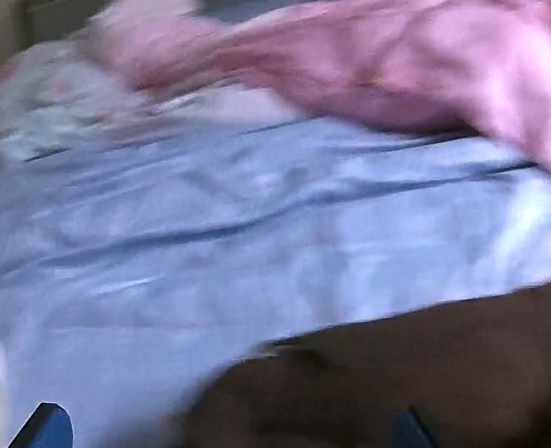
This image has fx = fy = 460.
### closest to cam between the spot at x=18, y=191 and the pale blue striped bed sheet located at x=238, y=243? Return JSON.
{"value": "pale blue striped bed sheet located at x=238, y=243"}

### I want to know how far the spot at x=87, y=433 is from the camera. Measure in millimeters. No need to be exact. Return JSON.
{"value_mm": 276}

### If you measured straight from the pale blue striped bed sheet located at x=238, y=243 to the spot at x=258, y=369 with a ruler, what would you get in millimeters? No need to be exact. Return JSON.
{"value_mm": 188}

